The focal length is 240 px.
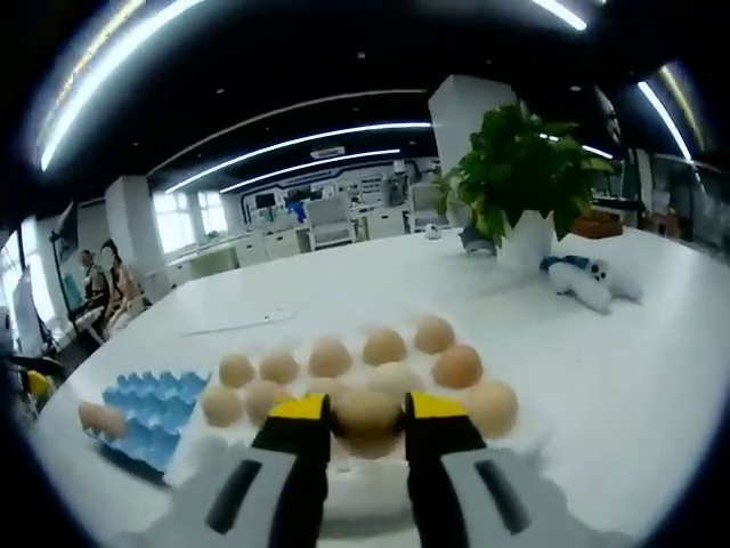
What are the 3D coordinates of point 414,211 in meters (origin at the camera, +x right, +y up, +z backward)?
(0.514, 0.784, -2.544)

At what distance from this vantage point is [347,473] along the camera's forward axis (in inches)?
4.41

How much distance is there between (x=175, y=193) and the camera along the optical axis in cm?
416.1

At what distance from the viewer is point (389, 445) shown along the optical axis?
0.308 feet

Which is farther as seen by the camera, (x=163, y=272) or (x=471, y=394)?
(x=163, y=272)

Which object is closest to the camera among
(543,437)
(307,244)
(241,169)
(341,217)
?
(543,437)

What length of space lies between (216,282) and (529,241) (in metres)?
1.020

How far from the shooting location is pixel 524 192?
1.038 ft

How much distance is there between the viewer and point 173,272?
97.17 inches

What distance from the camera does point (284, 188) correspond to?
5.594 meters

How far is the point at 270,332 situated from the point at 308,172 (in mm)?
6050

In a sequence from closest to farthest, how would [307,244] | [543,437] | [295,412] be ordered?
[295,412]
[543,437]
[307,244]

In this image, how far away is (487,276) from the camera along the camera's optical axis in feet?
1.423

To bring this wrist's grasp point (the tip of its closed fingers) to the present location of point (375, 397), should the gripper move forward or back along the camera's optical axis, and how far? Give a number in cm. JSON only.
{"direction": "back", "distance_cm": 2.4}

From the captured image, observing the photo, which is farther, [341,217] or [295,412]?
[341,217]

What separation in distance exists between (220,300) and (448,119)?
3.444m

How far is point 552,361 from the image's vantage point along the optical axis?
0.621 feet

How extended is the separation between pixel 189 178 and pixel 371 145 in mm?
4508

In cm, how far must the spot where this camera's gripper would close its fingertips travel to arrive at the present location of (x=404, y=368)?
5.5

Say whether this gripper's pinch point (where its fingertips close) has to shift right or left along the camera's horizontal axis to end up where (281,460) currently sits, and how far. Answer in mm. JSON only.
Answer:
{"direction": "left", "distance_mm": 36}

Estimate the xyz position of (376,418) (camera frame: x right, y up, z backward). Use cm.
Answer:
(0.4, -6.1, -9.4)

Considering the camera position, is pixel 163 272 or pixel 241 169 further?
pixel 241 169

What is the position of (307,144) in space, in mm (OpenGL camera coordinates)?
(-1496, 3392, -5051)

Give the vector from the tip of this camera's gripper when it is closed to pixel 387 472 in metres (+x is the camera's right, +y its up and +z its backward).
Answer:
(0.000, -0.057, 0.018)

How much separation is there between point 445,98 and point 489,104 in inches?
25.43

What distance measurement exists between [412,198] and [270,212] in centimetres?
403.5

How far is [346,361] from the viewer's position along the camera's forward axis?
211 millimetres
